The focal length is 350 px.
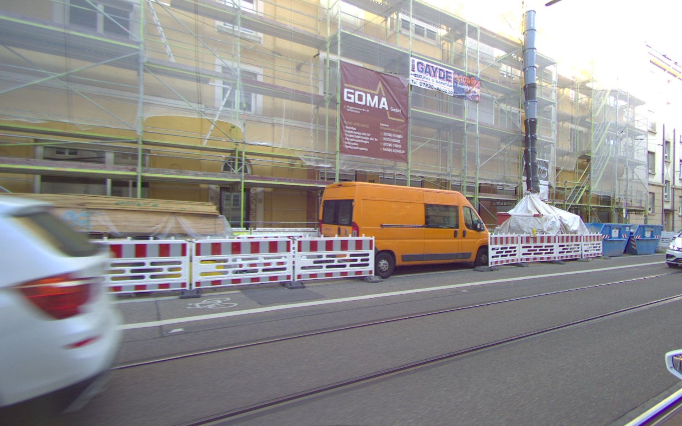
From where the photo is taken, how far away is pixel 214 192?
455 inches

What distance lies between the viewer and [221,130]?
37.9 ft

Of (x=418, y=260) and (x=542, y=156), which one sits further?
(x=542, y=156)

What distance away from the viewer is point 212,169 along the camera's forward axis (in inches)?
449

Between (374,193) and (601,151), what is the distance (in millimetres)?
19216

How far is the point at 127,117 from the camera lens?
33.1 feet

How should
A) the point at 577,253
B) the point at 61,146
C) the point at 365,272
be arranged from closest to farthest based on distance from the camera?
the point at 365,272
the point at 61,146
the point at 577,253

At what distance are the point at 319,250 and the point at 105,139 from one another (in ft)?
21.9

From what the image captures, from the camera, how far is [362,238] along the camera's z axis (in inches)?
344

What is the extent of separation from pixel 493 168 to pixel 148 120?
52.8 ft

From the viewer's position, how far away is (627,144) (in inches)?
896

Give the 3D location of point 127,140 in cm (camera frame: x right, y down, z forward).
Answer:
(-587, -196, 949)

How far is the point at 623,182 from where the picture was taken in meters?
22.6

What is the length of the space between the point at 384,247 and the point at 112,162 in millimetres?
8376

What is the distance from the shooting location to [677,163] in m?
33.1

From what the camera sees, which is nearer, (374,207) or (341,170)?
(374,207)

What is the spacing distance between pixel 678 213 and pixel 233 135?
40.9 meters

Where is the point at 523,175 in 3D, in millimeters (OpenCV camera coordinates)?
(8659, -1875, 16844)

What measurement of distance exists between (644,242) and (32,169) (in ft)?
84.6

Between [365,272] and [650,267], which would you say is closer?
[365,272]

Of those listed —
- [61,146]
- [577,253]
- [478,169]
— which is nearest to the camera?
[61,146]

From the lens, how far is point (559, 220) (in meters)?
13.8

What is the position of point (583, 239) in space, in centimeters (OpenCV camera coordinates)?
(1021, 98, 1487)
